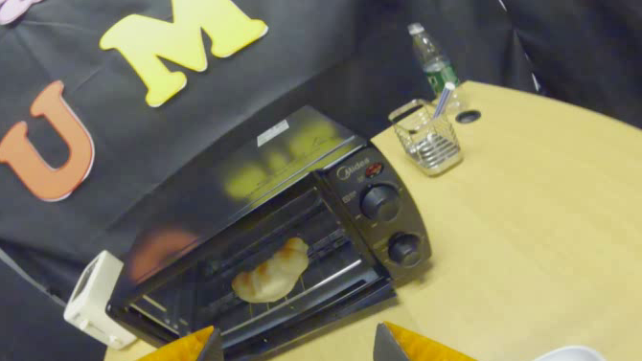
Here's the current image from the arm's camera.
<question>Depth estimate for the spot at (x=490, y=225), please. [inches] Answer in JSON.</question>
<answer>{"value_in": 13.5}</answer>
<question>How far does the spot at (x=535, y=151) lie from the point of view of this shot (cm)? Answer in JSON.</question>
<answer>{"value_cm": 39.6}</answer>
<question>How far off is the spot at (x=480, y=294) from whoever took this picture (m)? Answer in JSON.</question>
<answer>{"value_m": 0.271}</answer>
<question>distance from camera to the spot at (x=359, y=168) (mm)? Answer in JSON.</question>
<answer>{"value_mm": 259}</answer>
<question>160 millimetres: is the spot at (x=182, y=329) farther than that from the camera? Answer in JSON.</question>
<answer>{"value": true}</answer>
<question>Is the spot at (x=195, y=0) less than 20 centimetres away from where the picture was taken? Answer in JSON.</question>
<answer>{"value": false}</answer>
